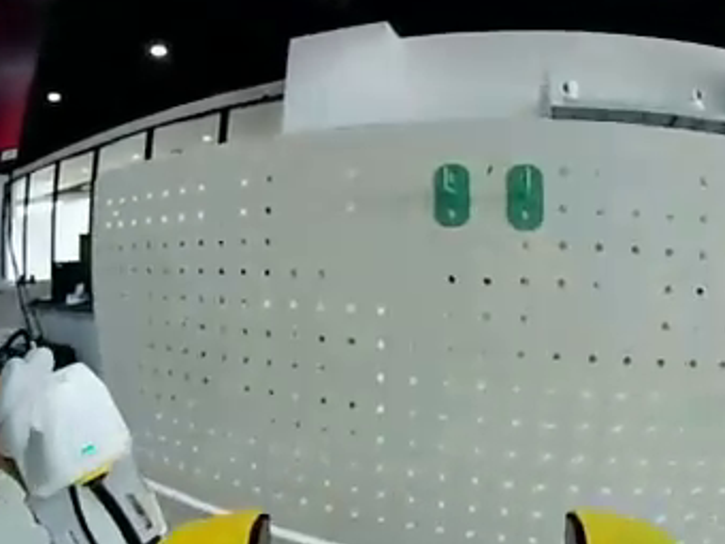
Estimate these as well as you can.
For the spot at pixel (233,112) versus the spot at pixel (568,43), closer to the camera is the spot at pixel (568,43).
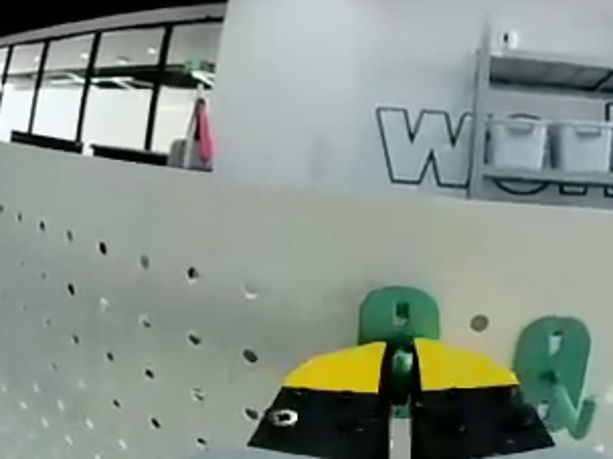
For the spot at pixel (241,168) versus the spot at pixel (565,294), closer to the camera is the spot at pixel (565,294).
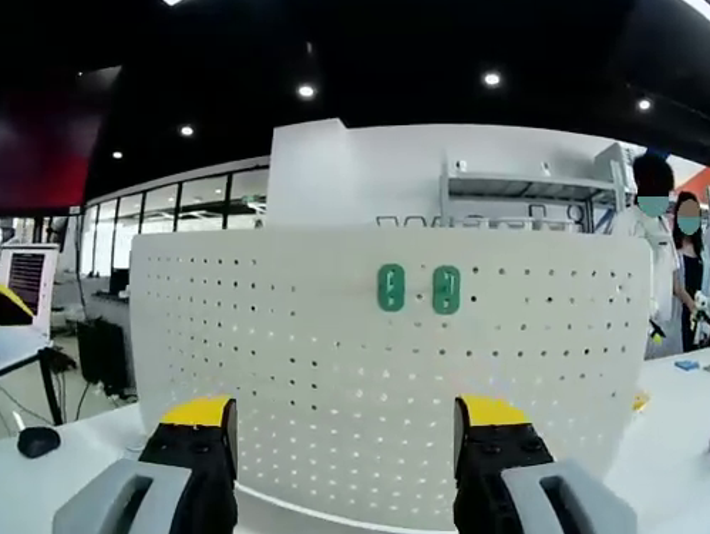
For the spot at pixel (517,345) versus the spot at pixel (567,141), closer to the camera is the spot at pixel (517,345).
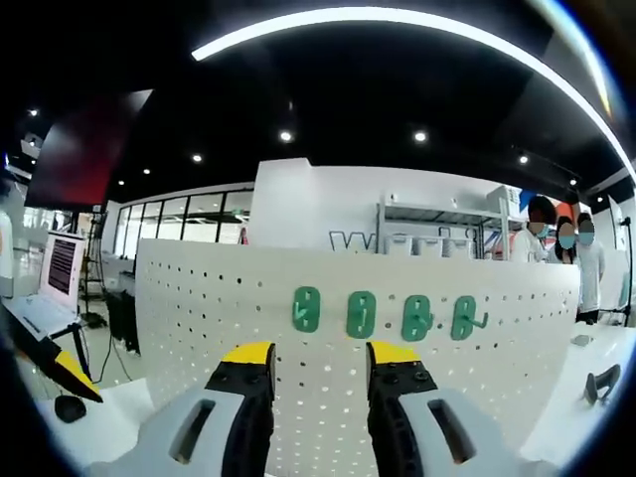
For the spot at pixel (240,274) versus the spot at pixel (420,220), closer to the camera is the spot at pixel (240,274).
